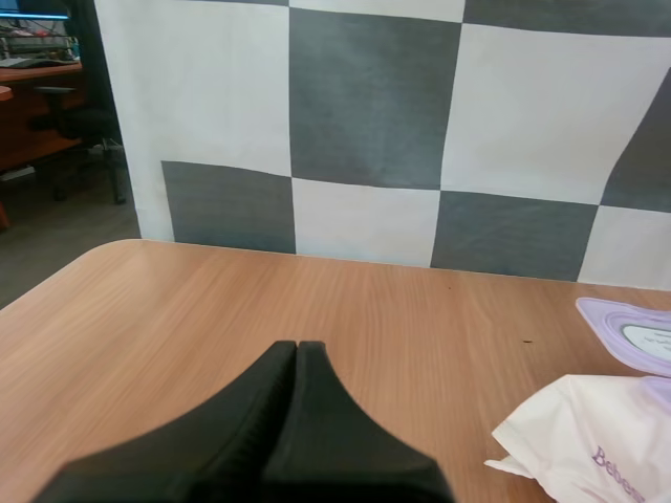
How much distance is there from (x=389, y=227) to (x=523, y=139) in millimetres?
155

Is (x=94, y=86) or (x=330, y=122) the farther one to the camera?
(x=94, y=86)

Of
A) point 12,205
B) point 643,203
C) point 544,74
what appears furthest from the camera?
point 12,205

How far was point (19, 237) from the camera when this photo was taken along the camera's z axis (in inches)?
80.83

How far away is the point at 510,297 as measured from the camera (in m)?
0.402

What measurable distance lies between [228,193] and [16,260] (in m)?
1.965

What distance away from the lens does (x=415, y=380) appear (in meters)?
0.303

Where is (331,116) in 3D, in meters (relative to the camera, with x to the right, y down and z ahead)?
(-0.011, -0.131, 0.397)

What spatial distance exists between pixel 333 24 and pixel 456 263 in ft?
0.871

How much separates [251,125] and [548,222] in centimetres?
31.9

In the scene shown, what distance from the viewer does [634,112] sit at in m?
0.336

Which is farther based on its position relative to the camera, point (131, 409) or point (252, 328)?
point (252, 328)

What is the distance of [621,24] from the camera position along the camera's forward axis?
301 millimetres

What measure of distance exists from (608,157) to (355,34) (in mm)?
255

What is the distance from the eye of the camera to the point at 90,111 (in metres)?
2.372

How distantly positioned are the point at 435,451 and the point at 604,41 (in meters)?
0.325

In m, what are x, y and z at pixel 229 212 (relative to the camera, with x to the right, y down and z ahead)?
(-0.131, -0.044, 0.469)

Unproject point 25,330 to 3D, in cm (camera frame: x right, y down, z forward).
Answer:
(-27.1, 6.8, 34.4)

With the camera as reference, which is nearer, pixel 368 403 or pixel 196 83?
pixel 368 403

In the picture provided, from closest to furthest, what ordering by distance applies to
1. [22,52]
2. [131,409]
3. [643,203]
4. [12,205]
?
[131,409] < [643,203] < [12,205] < [22,52]

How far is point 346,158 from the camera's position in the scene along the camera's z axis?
413mm

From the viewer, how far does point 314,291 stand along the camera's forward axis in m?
0.402

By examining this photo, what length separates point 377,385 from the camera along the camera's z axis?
0.299 metres
